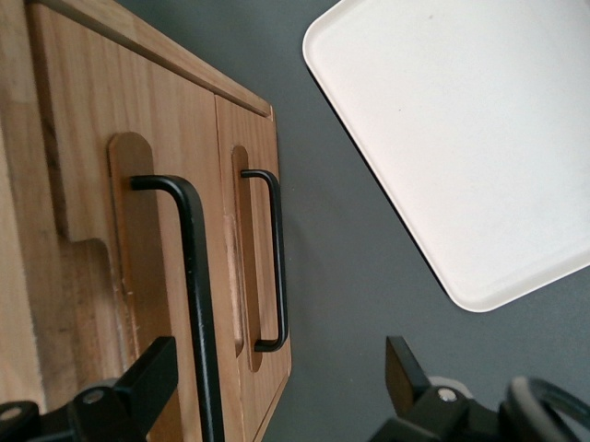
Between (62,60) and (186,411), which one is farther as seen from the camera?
(186,411)

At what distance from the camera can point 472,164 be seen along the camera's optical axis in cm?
38.7

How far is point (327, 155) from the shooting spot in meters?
0.422

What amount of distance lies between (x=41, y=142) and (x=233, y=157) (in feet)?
0.578

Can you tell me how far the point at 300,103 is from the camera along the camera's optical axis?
0.420 metres

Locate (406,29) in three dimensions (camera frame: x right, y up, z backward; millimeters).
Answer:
(115, 209, -383)

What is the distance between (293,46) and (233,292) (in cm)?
29.3

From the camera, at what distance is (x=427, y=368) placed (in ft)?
1.410

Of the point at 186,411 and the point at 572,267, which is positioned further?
the point at 572,267

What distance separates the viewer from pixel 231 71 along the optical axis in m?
0.432

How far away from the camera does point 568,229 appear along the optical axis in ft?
1.229

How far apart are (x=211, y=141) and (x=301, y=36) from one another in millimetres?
223

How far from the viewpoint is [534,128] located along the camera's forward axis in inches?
14.52

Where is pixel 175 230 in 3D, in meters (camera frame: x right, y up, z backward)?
(-0.073, -0.006, -0.208)

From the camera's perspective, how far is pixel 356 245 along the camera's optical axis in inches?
16.87

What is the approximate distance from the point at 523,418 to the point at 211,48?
465 mm

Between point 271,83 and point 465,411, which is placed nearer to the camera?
point 465,411

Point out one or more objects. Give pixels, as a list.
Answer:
- black wire handle (189, 277)
